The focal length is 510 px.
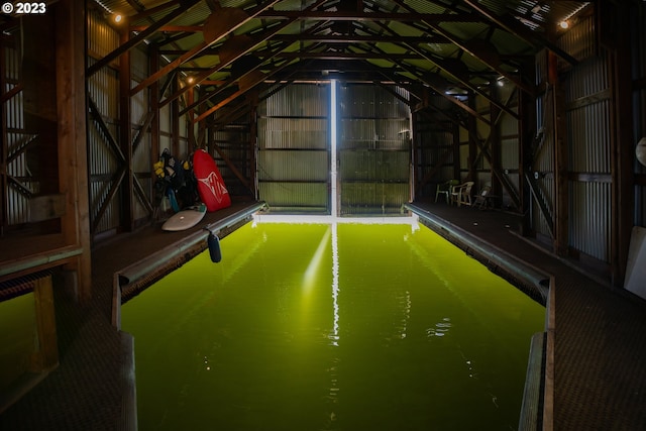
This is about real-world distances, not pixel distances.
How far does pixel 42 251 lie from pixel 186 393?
1950mm

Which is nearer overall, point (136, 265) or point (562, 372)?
point (562, 372)

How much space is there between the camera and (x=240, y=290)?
644cm

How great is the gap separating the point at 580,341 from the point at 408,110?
11896mm

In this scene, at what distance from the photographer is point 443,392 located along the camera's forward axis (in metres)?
3.45

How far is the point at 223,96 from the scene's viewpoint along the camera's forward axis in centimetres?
1488

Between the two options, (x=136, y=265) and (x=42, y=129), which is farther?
(x=136, y=265)

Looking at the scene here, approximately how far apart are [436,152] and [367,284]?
8.90 m

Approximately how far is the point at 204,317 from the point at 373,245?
16.9 feet

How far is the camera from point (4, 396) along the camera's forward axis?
3.04 m

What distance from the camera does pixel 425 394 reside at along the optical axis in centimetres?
343

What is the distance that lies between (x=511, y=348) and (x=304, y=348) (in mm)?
1727

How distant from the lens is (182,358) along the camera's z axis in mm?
4062

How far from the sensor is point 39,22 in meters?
4.12

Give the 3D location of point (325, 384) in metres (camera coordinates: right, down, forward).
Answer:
(0.02, 1.18, 3.58)

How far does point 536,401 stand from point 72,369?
2.78 metres

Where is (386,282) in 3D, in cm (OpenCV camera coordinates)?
(83, 88, 678)

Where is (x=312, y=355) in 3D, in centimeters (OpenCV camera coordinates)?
(-9, 113, 412)

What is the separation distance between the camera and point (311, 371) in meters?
3.79

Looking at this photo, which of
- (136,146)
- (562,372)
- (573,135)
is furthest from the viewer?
(136,146)

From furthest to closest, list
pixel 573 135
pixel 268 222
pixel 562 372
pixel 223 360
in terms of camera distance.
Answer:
pixel 268 222 > pixel 573 135 > pixel 223 360 > pixel 562 372

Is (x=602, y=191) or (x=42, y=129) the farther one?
(x=602, y=191)

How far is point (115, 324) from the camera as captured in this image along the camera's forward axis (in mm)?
4066
